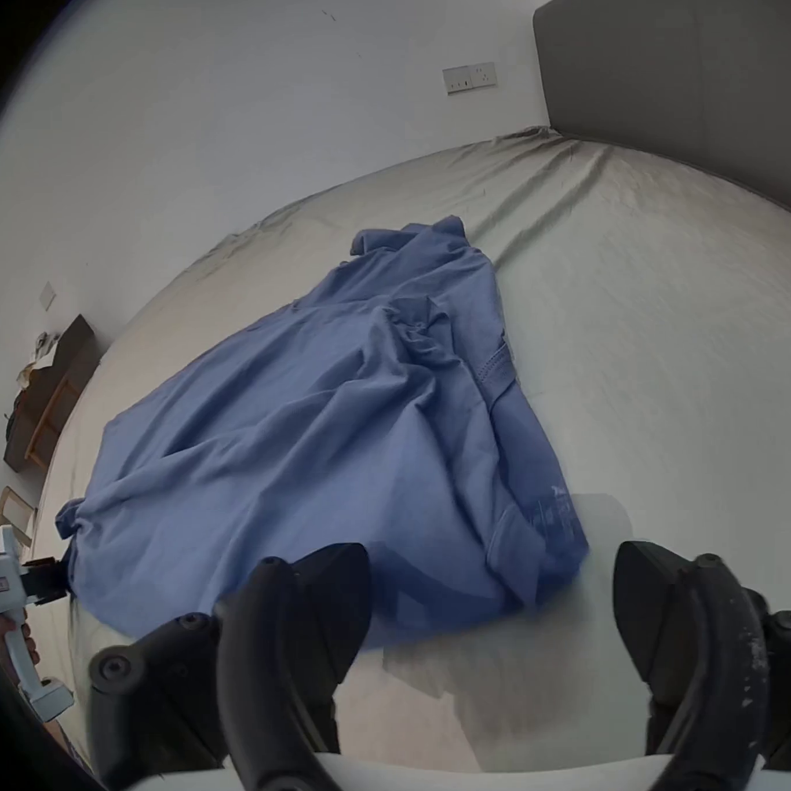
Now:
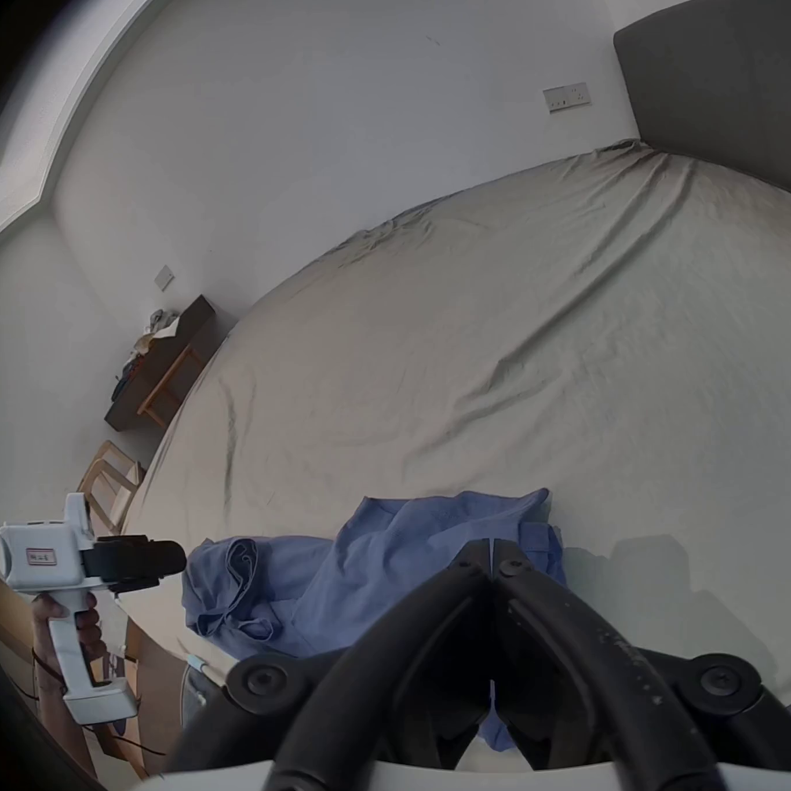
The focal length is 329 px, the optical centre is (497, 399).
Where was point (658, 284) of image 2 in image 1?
[534, 312]
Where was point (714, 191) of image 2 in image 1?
[633, 176]
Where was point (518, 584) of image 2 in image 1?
on the gripper
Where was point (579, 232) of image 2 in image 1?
hidden
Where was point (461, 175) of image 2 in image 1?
[341, 167]
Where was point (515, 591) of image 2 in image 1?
on the gripper
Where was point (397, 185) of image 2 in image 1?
[270, 181]
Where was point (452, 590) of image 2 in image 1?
on the gripper
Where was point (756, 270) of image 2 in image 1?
[701, 285]
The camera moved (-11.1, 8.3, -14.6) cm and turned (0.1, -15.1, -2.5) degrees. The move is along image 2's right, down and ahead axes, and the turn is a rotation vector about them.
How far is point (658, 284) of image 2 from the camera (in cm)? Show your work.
In image 1: (534, 312)
Lens distortion: too large to triangulate
Depth ≈ 37.0 cm
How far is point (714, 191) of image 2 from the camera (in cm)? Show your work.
In image 1: (633, 176)
Lens distortion: too large to triangulate
Depth ≈ 51.2 cm
